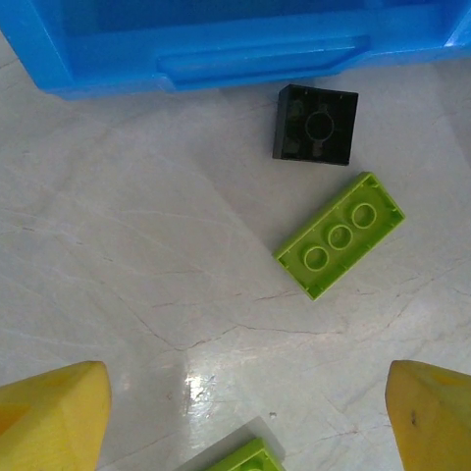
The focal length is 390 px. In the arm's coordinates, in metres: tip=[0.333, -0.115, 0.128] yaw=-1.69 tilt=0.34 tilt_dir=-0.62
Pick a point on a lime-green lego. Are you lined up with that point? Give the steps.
Lime-green lego: at (253, 456)
Going straight down, the gripper lands at: (210, 272)
Gap right in the image ≈ 0.021 m
Gap up in the image ≈ -0.106 m
Image right, in the arm's axes = (cos(yaw), sin(yaw)) = (cos(-1.69), sin(-1.69)) = (-0.119, -0.993)
Image up, in the arm's axes = (-sin(yaw), cos(yaw)) = (0.993, -0.119)
Move = gap right * image right + gap up * image up = 0.021 * (-0.119, -0.993) + (-0.106) * (0.993, -0.119) = (-0.108, -0.008) m
Target = tip + move = (0.333, -0.115) + (-0.108, -0.008) = (0.225, -0.123) m
Length of the move = sqrt((-0.108)^2 + (-0.008)^2) = 0.108 m
Lined up (within 0.02 m)? 0.108 >= 0.02, so no
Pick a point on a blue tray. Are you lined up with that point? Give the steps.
Blue tray: at (80, 48)
Going straight down, the gripper lands at: (210, 272)
Gap right in the image ≈ -0.043 m
Gap up in the image ≈ 0.090 m
Image right, in the arm's axes = (cos(yaw), sin(yaw)) = (cos(-1.69), sin(-1.69)) = (-0.119, -0.993)
Image up, in the arm's axes = (-sin(yaw), cos(yaw)) = (0.993, -0.119)
Move = gap right * image right + gap up * image up = -0.043 * (-0.119, -0.993) + 0.090 * (0.993, -0.119) = (0.094, 0.032) m
Target = tip + move = (0.333, -0.115) + (0.094, 0.032) = (0.427, -0.083) m
Length of the move = sqrt(0.094^2 + 0.032^2) = 0.099 m
Lined up (within 0.02 m)? 0.099 >= 0.02, so no
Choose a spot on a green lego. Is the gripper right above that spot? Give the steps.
Green lego: at (362, 215)
Going straight down, the gripper lands at: (210, 272)
Gap right in the image ≈ 0.077 m
Gap up in the image ≈ 0.028 m
Image right, in the arm's axes = (cos(yaw), sin(yaw)) = (cos(-1.69), sin(-1.69)) = (-0.119, -0.993)
Image up, in the arm's axes = (-sin(yaw), cos(yaw)) = (0.993, -0.119)
Move = gap right * image right + gap up * image up = 0.077 * (-0.119, -0.993) + 0.028 * (0.993, -0.119) = (0.019, -0.080) m
Target = tip + move = (0.333, -0.115) + (0.019, -0.080) = (0.352, -0.195) m
Length of the move = sqrt(0.019^2 + (-0.080)^2) = 0.082 m
Lined up (within 0.02 m)? 0.082 >= 0.02, so no
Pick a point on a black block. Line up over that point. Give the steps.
Black block: at (314, 117)
Going straight down, the gripper lands at: (210, 272)
Gap right in the image ≈ 0.045 m
Gap up in the image ≈ 0.075 m
Image right, in the arm's axes = (cos(yaw), sin(yaw)) = (cos(-1.69), sin(-1.69)) = (-0.119, -0.993)
Image up, in the arm's axes = (-sin(yaw), cos(yaw)) = (0.993, -0.119)
Move = gap right * image right + gap up * image up = 0.045 * (-0.119, -0.993) + 0.075 * (0.993, -0.119) = (0.069, -0.054) m
Target = tip + move = (0.333, -0.115) + (0.069, -0.054) = (0.402, -0.169) m
Length of the move = sqrt(0.069^2 + (-0.054)^2) = 0.088 m
Already lined up (within 0.02 m)? 0.088 >= 0.02, so no
